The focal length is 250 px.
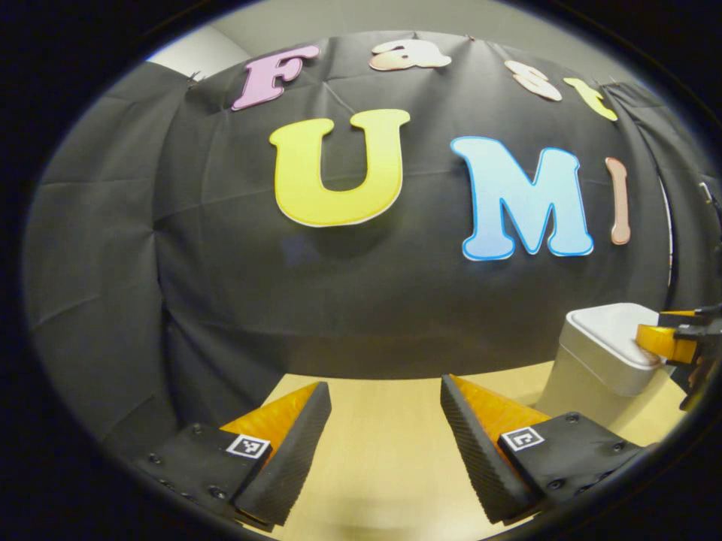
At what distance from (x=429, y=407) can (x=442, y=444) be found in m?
0.127

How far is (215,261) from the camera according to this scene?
58.5cm

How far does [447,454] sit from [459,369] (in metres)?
0.273

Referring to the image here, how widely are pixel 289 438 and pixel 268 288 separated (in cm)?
53.4

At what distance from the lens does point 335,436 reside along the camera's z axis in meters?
0.391

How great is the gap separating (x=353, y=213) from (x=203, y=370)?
78.6 centimetres

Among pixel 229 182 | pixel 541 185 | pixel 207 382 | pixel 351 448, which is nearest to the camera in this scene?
pixel 351 448

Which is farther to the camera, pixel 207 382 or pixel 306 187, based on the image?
pixel 207 382

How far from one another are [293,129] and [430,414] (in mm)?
856

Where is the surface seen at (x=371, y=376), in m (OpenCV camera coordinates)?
(0.024, 0.314, 0.575)

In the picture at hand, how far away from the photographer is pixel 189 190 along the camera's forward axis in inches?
22.82

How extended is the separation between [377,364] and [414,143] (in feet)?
2.023

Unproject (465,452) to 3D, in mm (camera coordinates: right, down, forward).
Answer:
(43, 90, 67)

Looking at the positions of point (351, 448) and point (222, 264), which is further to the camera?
point (222, 264)

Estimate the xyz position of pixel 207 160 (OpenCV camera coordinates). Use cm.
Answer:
(-48.8, -39.0, 56.1)

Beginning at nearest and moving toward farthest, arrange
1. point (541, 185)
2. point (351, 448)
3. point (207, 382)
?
point (351, 448) → point (541, 185) → point (207, 382)

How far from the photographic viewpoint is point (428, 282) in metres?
0.510

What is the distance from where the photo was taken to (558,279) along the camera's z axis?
1.468 ft

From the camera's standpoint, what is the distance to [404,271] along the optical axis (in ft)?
1.687

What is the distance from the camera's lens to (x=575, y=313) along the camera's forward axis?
0.268 meters

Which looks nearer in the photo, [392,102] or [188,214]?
[392,102]

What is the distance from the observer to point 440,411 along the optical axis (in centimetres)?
43.8

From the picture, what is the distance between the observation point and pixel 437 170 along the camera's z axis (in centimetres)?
47.3
